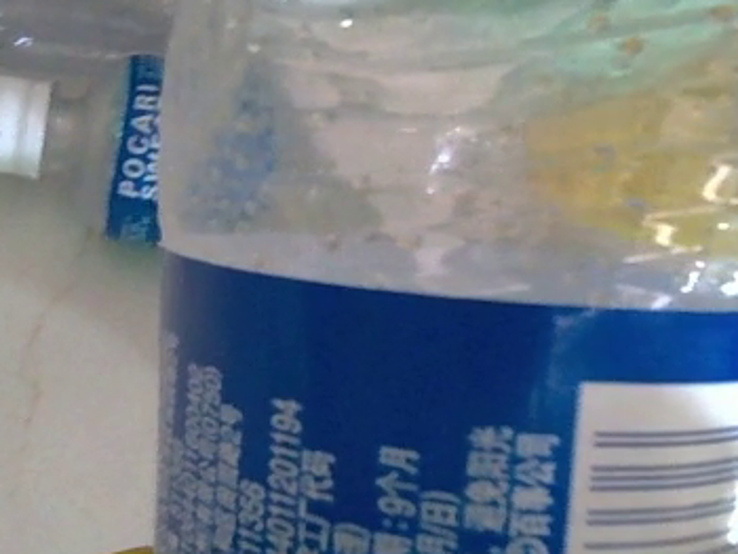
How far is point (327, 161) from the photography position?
62 millimetres

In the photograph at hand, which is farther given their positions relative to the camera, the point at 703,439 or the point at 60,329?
the point at 60,329

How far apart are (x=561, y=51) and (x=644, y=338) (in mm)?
24

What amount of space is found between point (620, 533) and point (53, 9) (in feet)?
0.93

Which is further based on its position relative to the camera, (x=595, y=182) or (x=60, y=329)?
(x=60, y=329)

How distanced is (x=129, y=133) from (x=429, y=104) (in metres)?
0.21

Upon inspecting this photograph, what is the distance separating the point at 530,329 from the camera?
0.05 metres

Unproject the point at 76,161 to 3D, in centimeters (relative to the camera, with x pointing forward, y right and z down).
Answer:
(26.3, -9.2, -3.7)

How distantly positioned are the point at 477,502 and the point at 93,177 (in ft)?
0.78

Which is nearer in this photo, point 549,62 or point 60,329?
point 549,62

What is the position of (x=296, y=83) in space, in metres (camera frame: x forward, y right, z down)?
(0.067, -0.006, -0.016)

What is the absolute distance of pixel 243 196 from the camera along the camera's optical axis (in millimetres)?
65

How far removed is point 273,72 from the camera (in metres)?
0.07

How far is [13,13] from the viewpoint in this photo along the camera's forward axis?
27.9cm

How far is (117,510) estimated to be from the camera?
0.26m

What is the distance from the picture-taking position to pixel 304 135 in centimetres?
6.4

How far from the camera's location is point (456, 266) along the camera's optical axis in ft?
0.18

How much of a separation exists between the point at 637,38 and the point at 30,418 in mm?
240

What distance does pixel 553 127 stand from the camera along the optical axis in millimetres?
60

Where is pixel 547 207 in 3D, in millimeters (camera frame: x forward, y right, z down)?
(57, 12, -5)
